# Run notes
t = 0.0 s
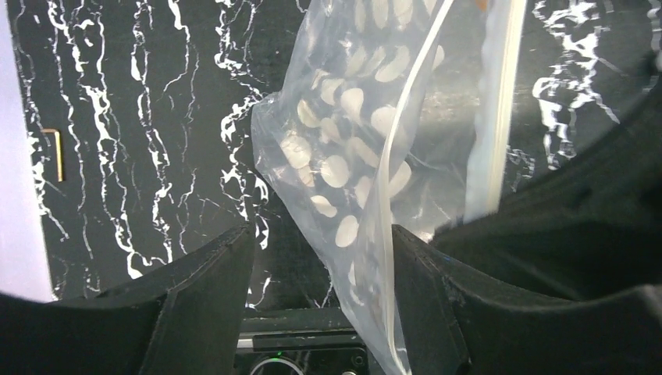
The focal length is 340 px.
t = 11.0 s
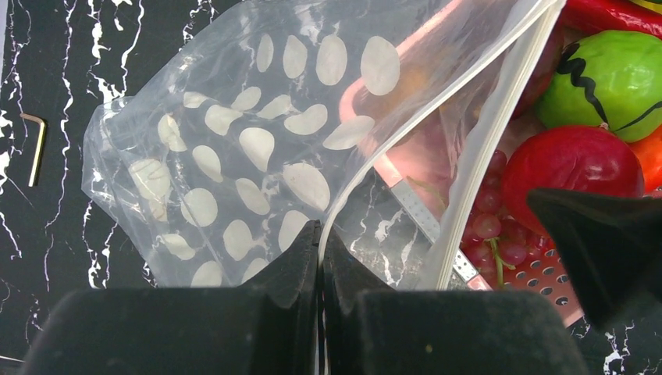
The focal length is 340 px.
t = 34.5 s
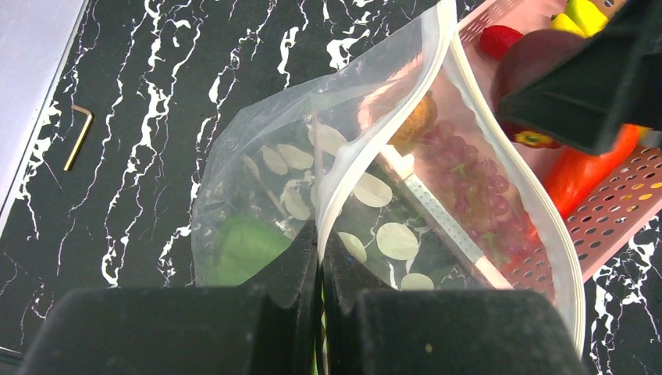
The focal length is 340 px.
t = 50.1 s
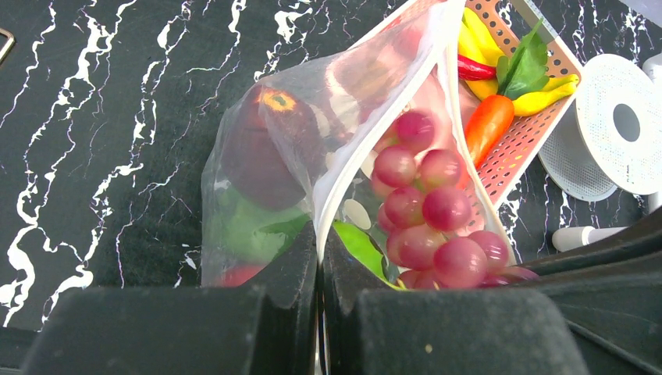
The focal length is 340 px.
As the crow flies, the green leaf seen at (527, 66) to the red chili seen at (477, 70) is 6.0 cm.
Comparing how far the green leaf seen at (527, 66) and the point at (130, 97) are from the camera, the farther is the green leaf seen at (527, 66).
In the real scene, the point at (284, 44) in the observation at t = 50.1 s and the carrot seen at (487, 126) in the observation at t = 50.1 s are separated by 25.1 cm, point to point.
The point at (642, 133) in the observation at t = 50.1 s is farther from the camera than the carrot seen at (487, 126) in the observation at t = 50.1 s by 7.0 cm.
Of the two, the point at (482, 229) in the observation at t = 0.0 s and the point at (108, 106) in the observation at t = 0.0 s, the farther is the point at (108, 106) in the observation at t = 0.0 s.
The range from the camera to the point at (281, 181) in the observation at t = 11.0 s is 27.8 cm.
